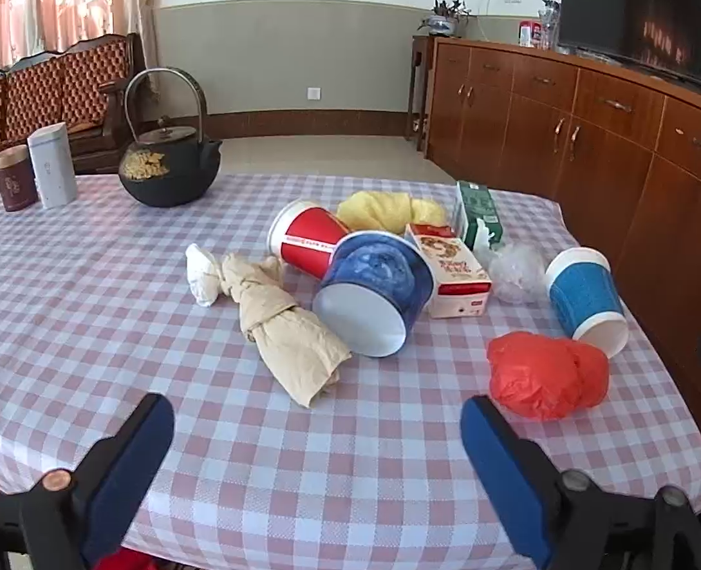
Give me the depth of the surface at column 4, row 224. Measure in centimetres. Just the number.
44.2
Give me the depth of the surface at column 353, row 8. Measure in centimetres. Just the number.
215.1
From the camera, how far is the surface at column 381, row 186? Measure in centimetres. Just the number.
58.4
The surface at column 343, row 558: more than 8cm from the lens or not?
yes
I want the depth gap: how far behind the surface at column 262, row 187 is the surface at column 219, row 94? Measure in centimetres. Just the number.
175.1
